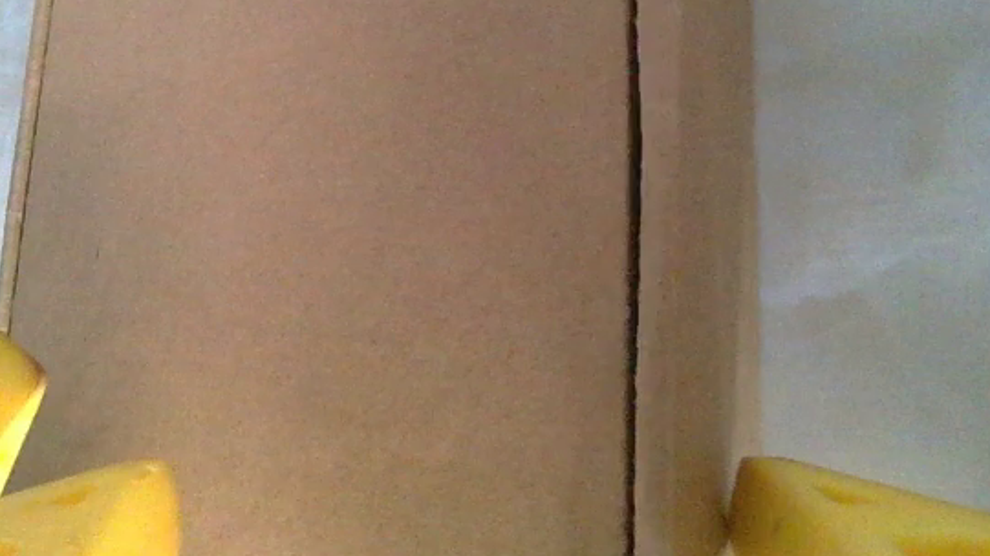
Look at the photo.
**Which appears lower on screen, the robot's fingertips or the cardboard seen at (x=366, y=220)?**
The robot's fingertips.

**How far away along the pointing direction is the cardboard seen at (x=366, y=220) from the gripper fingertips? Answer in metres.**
0.027 metres forward.

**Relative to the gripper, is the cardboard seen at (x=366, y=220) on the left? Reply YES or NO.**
YES

